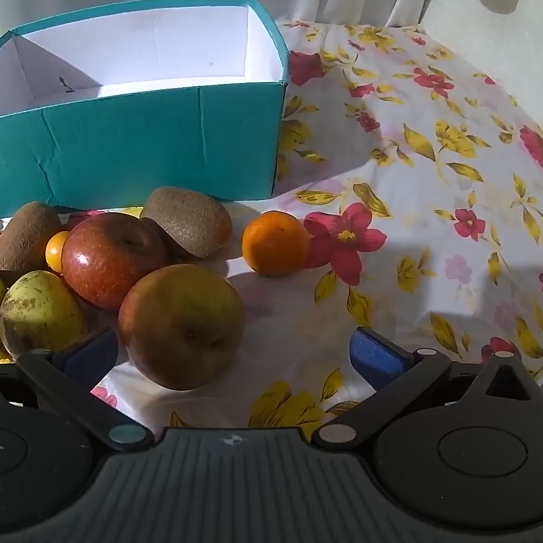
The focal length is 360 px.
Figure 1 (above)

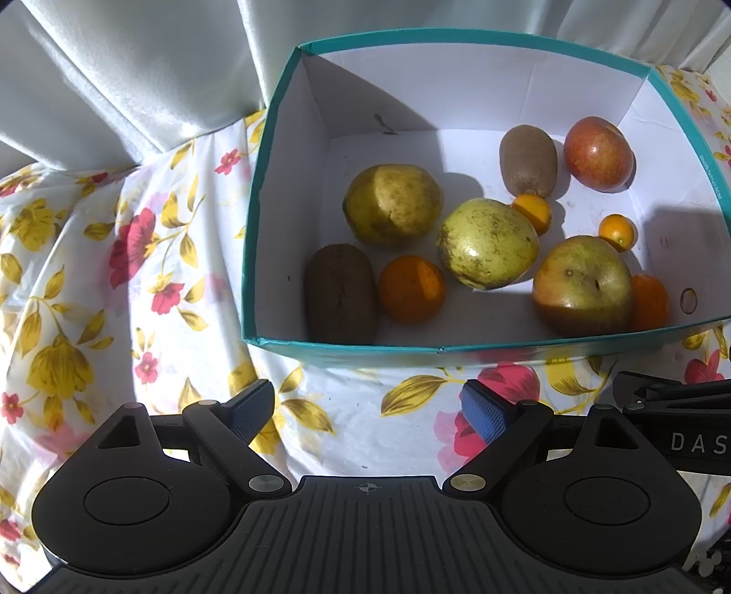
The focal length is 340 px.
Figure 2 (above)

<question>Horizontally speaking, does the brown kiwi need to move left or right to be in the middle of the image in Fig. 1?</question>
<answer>right</answer>
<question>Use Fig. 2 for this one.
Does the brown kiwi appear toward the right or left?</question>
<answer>right</answer>
